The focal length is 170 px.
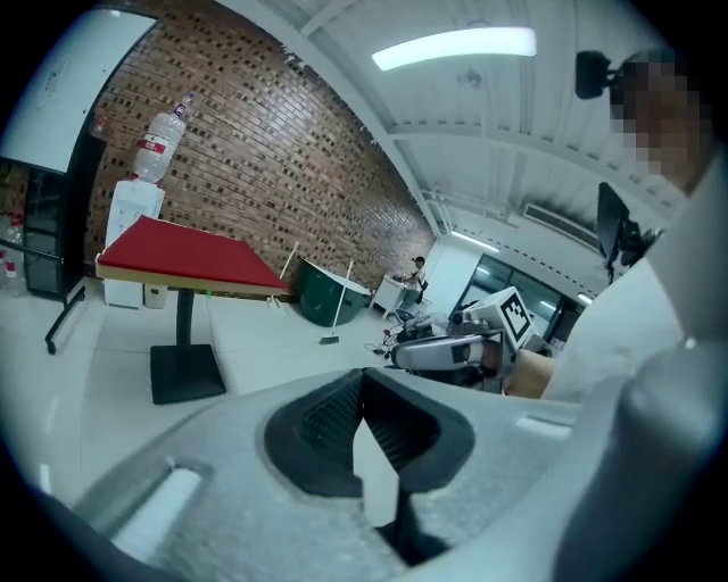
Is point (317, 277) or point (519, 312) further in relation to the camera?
point (317, 277)

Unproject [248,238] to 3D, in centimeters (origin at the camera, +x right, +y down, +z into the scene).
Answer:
(-112.4, -48.2, 147.1)

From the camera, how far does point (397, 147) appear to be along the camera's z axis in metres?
2.208

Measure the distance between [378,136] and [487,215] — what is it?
230.5cm

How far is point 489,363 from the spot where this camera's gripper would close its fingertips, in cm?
16.4

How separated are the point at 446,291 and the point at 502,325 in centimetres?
480.8

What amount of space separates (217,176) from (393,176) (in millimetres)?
2345

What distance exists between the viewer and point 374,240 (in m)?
2.867

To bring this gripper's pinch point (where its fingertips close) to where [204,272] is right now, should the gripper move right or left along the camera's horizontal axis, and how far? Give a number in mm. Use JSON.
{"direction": "left", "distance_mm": 484}

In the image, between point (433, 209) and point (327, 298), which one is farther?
point (433, 209)

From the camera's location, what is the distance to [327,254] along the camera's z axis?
2292 millimetres

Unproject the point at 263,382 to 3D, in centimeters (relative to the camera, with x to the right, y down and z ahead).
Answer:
(-65.1, 62.2, 94.4)

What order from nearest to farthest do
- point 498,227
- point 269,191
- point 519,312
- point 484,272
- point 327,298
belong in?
point 519,312 < point 269,191 < point 327,298 < point 498,227 < point 484,272

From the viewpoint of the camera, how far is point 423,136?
1707mm

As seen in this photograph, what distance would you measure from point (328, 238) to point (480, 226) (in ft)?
12.333

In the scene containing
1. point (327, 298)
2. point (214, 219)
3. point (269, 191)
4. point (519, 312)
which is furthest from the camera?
point (327, 298)

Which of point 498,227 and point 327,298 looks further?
point 498,227

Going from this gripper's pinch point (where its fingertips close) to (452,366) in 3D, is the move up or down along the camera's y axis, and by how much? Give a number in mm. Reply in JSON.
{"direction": "down", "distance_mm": 34}

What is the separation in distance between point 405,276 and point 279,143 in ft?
12.801

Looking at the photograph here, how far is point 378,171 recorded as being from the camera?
2.175 metres

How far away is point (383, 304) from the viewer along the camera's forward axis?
3.611 m

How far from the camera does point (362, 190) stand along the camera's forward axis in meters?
2.170

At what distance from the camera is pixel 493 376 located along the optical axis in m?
0.164

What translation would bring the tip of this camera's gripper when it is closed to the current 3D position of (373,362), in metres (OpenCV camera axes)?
(0.106, 0.787, 1.724)

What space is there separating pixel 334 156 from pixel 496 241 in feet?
14.561

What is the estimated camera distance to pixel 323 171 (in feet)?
5.467

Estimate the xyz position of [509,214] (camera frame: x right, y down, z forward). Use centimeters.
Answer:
(223.5, -112.4, 206.1)
